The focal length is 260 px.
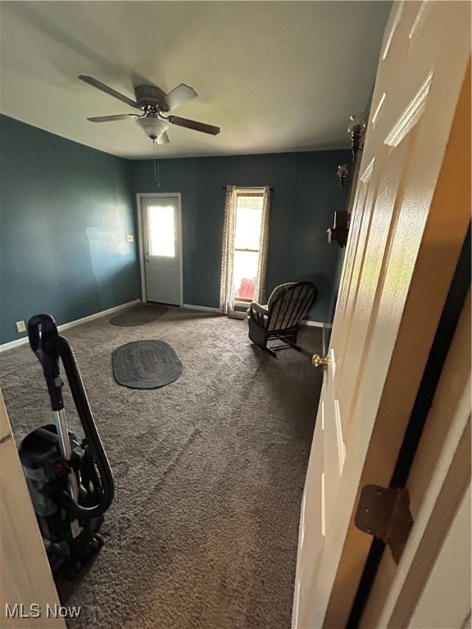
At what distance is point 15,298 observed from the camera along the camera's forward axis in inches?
125

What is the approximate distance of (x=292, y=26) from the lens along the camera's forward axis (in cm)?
148

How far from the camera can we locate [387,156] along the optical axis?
1.79 ft

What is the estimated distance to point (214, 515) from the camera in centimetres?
140

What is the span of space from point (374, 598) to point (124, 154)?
17.5 ft

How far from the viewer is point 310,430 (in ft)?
6.73

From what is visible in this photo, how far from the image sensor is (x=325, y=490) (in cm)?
68

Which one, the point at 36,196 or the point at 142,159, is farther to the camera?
the point at 142,159

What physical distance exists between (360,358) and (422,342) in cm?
23

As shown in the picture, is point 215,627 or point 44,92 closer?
point 215,627

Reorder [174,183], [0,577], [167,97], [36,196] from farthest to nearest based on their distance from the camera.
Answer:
[174,183] → [36,196] → [167,97] → [0,577]

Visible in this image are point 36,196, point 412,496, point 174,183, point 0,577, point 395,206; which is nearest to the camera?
point 412,496

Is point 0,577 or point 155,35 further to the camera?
point 155,35

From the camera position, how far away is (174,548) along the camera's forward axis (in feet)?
4.09

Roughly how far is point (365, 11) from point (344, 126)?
1.60 metres

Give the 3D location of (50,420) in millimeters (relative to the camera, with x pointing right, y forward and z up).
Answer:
(-1439, 2006, -823)

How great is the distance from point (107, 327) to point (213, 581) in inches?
137

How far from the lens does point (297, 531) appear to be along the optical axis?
135 cm

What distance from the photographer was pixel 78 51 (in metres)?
1.75

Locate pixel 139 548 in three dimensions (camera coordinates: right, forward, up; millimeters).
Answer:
(-463, 1244, -1125)

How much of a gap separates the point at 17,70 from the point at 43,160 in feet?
4.87

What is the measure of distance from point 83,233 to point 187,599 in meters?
4.29

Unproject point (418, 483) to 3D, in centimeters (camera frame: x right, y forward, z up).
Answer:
(23, 32, -21)
